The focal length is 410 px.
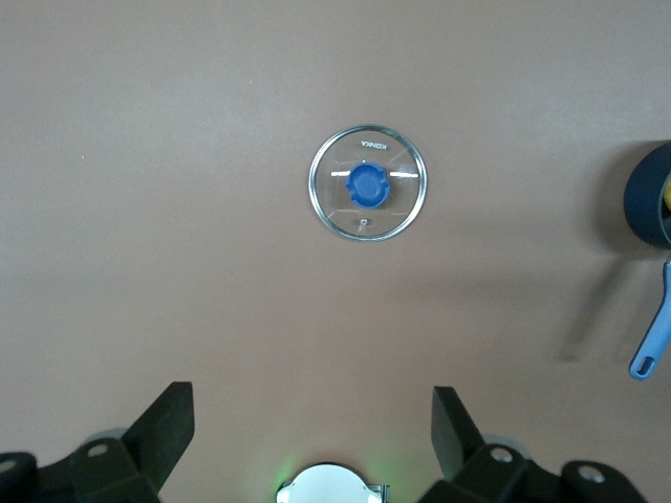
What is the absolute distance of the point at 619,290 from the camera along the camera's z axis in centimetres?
62.0

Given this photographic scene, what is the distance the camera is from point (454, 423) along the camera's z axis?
0.12m

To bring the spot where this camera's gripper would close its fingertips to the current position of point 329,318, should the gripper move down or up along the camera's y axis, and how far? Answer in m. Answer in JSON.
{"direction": "down", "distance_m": 0.038}

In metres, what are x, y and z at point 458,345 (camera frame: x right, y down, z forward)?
(0.193, 0.144, 0.655)

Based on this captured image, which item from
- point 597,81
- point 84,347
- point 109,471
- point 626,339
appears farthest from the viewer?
point 84,347

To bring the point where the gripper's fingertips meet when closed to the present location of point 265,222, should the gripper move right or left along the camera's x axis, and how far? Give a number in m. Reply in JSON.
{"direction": "left", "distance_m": 0.103}

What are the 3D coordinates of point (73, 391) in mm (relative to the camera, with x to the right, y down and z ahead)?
(-470, 240, 714)

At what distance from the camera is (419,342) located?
2.156ft

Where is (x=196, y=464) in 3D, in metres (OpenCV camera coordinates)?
(-0.259, 0.380, 0.734)

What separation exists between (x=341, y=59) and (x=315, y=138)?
0.380 ft

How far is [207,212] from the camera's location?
631 millimetres

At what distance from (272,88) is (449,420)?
0.56 meters

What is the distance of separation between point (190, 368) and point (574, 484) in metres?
0.69

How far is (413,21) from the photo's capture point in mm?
558

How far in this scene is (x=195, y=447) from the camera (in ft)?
2.38

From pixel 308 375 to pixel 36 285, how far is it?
1.577 ft

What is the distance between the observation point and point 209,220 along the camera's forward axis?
2.078 ft

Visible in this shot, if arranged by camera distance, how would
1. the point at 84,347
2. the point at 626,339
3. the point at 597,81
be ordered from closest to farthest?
1. the point at 597,81
2. the point at 626,339
3. the point at 84,347

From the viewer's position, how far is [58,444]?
29.10 inches

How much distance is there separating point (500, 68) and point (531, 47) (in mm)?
48

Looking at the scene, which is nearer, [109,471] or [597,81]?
[109,471]

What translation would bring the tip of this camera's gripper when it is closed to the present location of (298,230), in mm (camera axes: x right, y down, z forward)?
(-52, -102, 465)

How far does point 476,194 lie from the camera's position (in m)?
0.60

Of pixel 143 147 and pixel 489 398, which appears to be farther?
pixel 489 398

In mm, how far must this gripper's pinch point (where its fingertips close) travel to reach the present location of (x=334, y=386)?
542

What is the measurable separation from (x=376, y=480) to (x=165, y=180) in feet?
2.04
